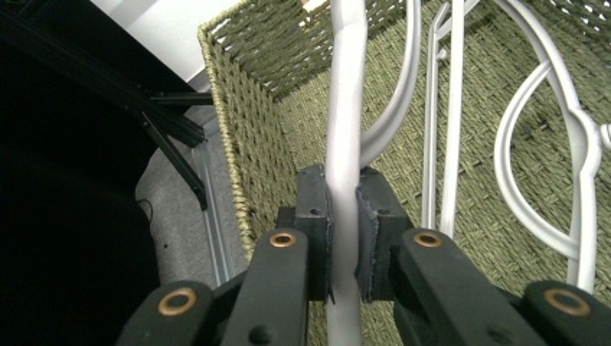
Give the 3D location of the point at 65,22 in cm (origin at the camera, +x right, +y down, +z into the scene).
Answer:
(-69.0, -43.3, 89.0)

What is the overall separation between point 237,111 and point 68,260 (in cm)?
87.3

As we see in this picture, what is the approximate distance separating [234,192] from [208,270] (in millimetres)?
932

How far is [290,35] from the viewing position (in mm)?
308

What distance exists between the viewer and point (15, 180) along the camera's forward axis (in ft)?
2.586

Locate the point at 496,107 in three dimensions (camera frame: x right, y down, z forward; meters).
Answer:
(0.149, -0.052, 0.243)

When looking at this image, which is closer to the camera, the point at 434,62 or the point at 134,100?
the point at 434,62

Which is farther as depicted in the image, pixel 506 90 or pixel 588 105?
pixel 506 90

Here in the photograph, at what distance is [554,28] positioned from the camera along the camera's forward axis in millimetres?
245

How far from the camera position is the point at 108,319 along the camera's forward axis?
0.860 metres

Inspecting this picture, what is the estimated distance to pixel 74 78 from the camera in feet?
3.000

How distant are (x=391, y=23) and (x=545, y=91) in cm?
16.0

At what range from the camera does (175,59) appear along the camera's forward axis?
4.362 feet

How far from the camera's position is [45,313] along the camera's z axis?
0.725 m

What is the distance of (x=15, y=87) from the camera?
0.813 meters

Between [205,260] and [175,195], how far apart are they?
0.315 meters

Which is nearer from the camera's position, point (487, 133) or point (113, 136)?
point (487, 133)

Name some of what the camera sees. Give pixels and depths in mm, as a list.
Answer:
- black frame post [176,133]: 1199 mm
- basket [260,136]: 266 mm
